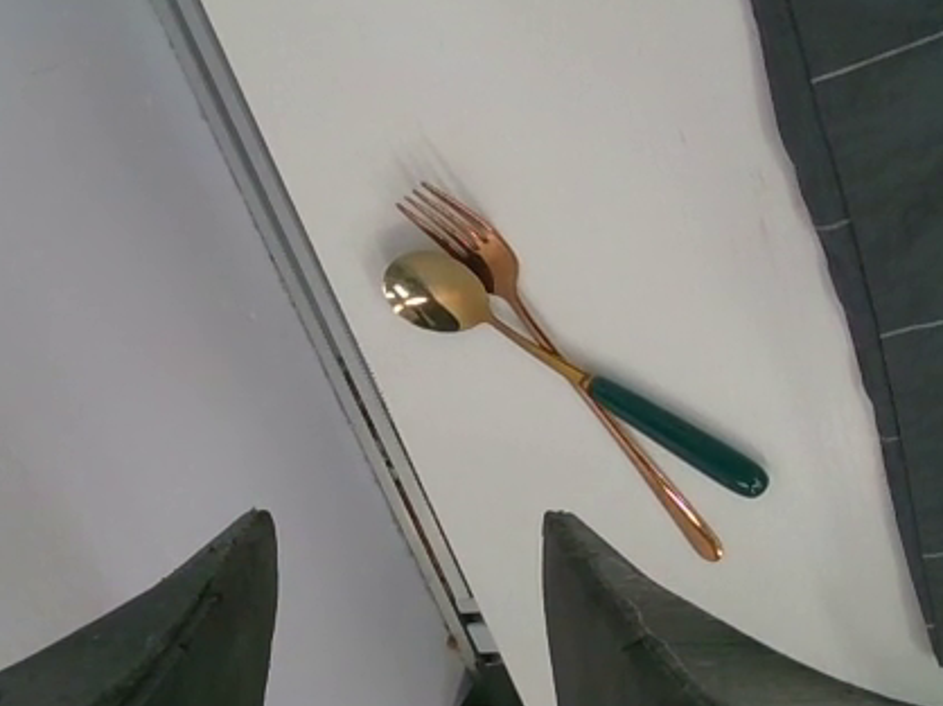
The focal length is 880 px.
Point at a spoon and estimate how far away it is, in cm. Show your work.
Position in the image: (436, 294)
Opposite edges: (389, 268), (747, 456)
Apparent span = √((747 - 389)² + (456 - 268)²) = 404 px
Actual span ≈ 17.3 cm
Distance from the camera = focal length · actual span / apparent span = 880 · 17.3 / 404 = 37.7 cm
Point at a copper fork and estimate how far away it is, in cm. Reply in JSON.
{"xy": [454, 226], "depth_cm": 38.2}
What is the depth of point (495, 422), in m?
0.425
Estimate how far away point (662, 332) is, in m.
0.365
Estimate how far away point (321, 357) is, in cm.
51.7
